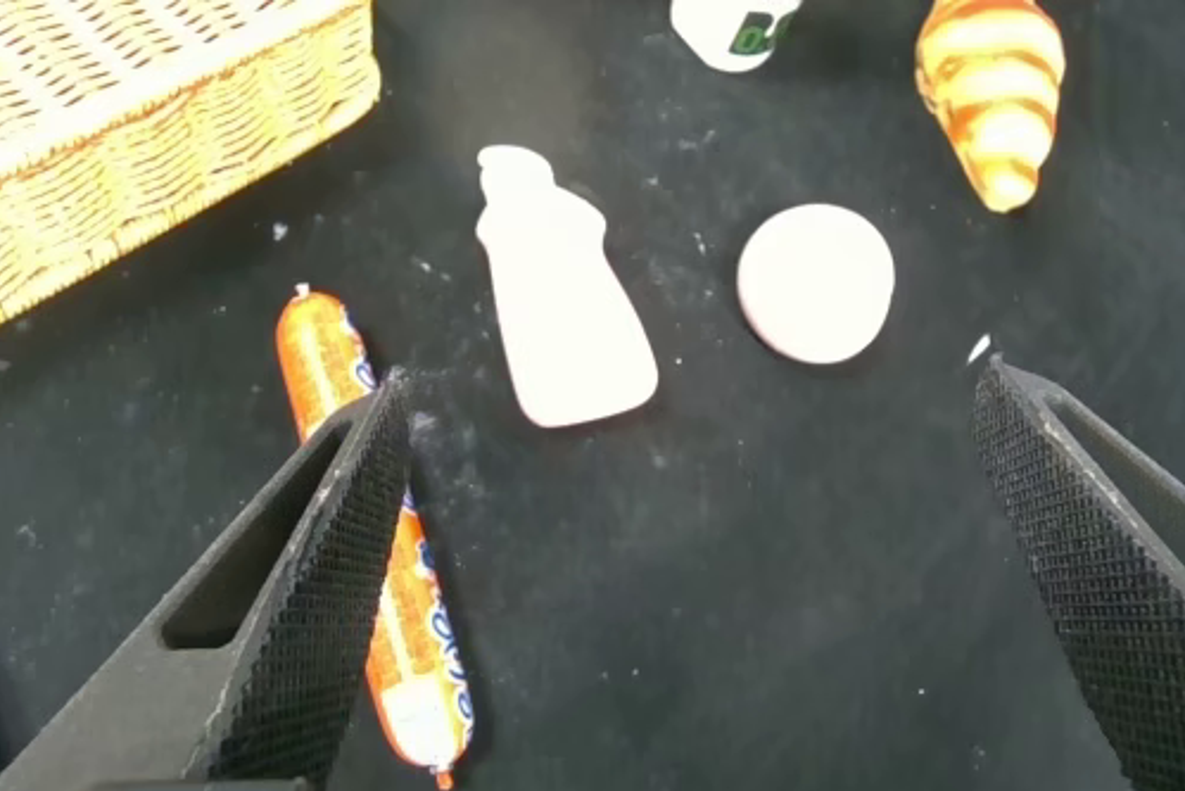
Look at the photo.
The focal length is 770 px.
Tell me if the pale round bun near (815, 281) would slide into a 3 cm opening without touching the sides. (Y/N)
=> N.
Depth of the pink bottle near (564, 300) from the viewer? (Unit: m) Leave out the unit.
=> 0.292
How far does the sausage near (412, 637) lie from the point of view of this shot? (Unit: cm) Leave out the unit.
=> 23.9
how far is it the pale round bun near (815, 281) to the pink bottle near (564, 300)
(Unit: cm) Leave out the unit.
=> 10.9
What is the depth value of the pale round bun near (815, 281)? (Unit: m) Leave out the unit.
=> 0.323
